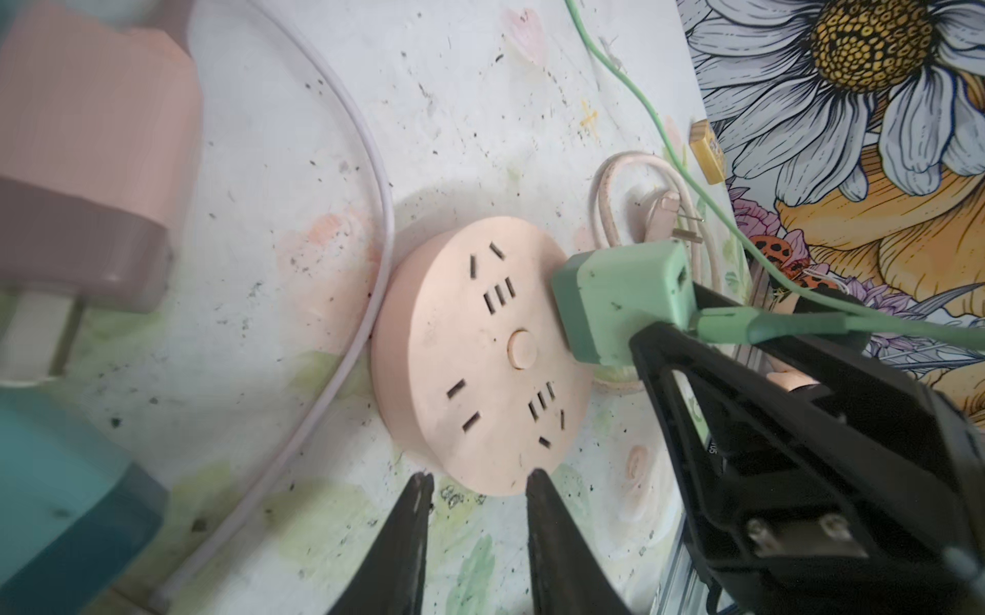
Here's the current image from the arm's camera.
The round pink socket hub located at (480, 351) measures 8.1 cm across.
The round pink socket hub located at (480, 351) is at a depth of 12.2 cm.
